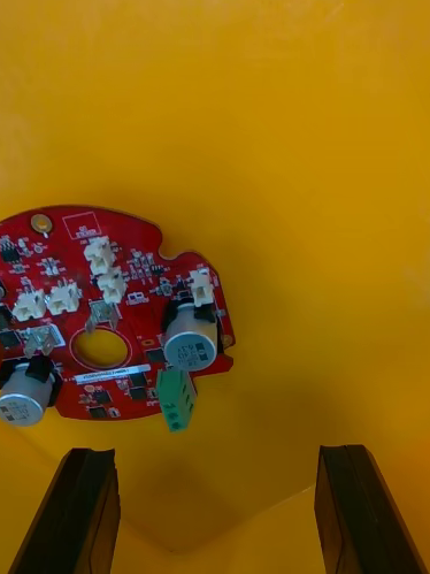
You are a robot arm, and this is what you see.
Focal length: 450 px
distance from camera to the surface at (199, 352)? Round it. About 0.14 m
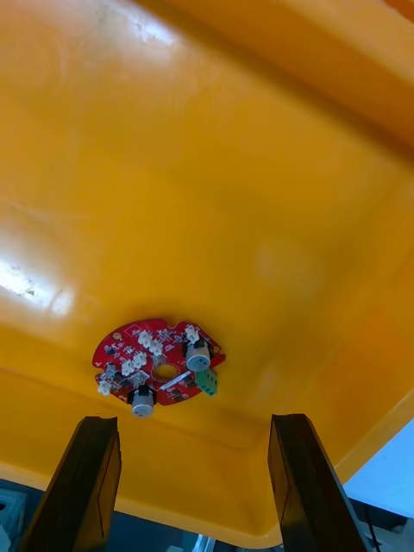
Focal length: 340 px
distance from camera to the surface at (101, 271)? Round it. About 0.22 m
